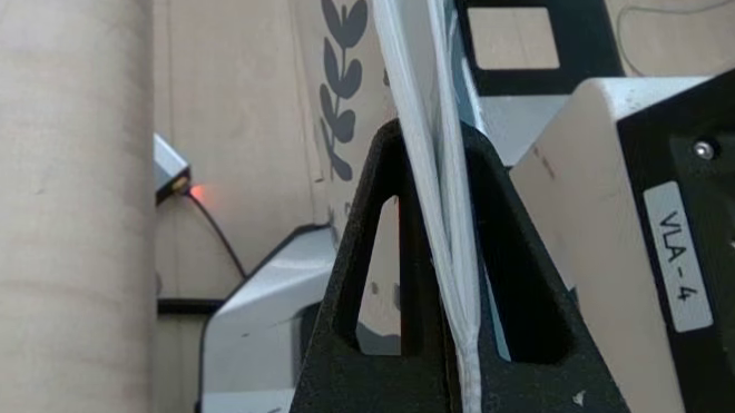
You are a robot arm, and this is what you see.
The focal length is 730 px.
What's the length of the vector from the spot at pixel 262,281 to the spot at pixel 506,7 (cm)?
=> 37.7 cm
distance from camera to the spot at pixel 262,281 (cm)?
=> 74.5 cm
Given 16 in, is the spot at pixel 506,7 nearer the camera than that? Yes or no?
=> no
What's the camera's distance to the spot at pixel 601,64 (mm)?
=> 505 mm
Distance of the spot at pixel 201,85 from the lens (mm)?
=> 1097 mm
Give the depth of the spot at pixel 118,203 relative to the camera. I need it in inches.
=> 10.6 in
